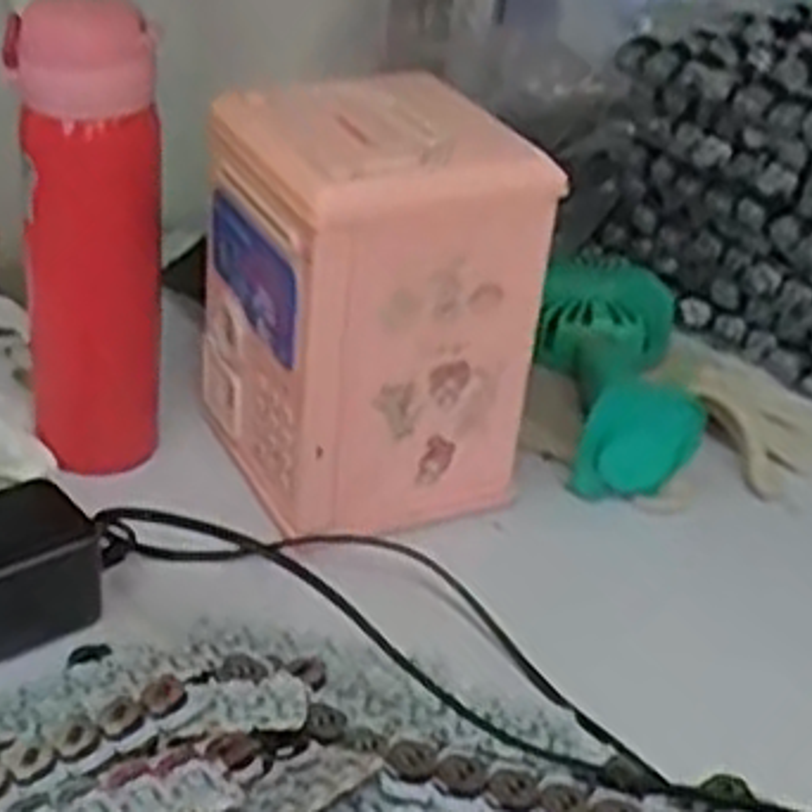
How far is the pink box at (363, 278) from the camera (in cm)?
66.1
